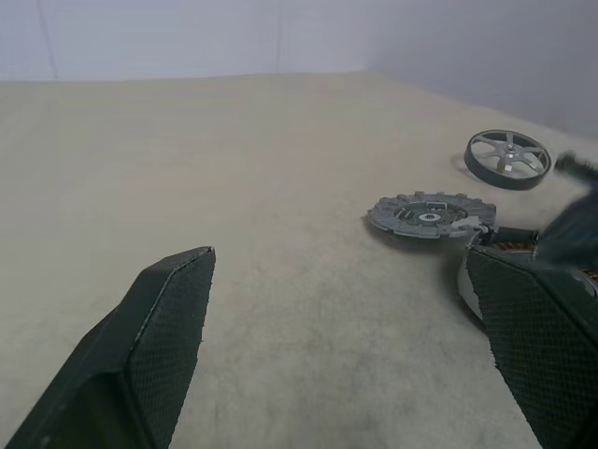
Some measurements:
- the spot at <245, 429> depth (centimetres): 14.0
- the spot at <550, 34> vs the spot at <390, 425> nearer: spot at <390, 425>
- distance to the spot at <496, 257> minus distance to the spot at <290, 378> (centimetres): -7.3
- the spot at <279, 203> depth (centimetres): 29.2
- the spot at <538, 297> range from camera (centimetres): 7.1
